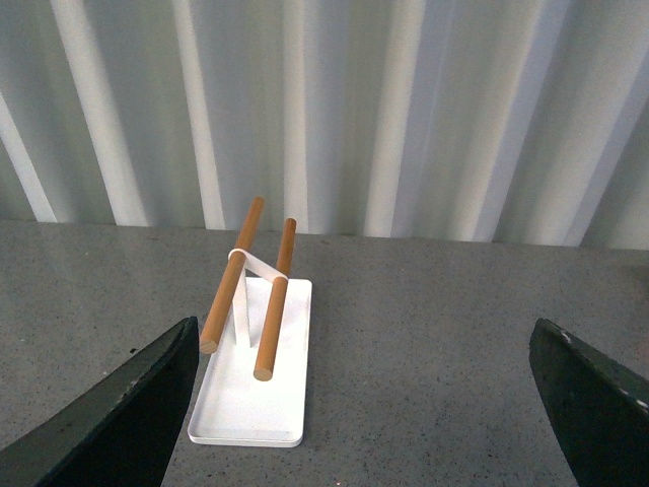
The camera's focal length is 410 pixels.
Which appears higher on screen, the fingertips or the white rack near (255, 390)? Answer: In the shot, the fingertips appear higher than the white rack near (255, 390).
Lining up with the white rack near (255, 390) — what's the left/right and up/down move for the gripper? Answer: Jog 80 millimetres to the left and 266 millimetres down.
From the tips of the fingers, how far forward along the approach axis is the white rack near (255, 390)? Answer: Roughly 212 millimetres ahead of the tips.
